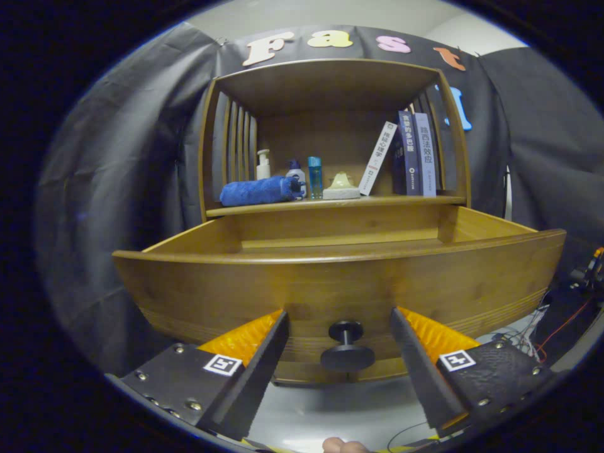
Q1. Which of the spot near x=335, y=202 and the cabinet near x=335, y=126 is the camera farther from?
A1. the cabinet

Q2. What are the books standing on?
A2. A wooden shelf

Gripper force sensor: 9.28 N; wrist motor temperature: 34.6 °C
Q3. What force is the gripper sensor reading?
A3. 9.28 N

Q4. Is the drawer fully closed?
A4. No, the drawer is pulled open.

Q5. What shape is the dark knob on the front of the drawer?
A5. The knob is round.

